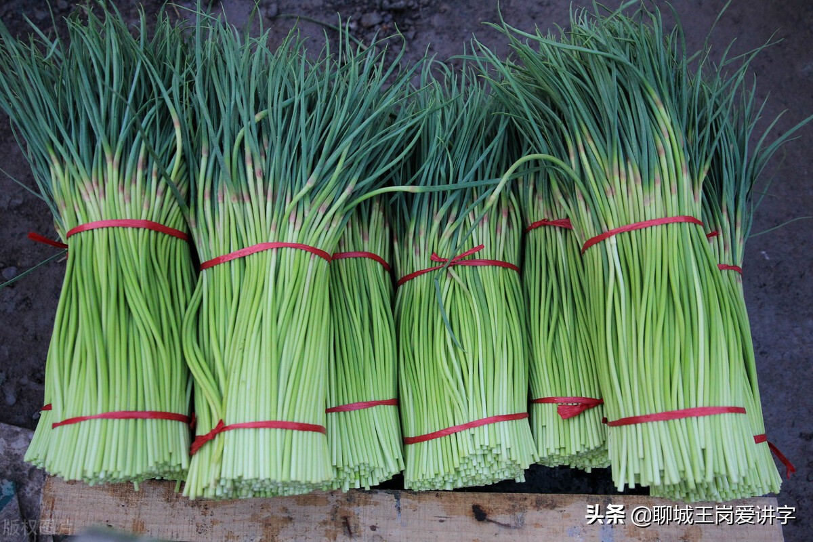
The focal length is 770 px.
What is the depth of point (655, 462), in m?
0.648
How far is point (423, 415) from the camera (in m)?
0.738
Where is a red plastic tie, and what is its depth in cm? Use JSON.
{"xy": [111, 225], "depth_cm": 67.9}
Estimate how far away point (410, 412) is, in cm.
75.1
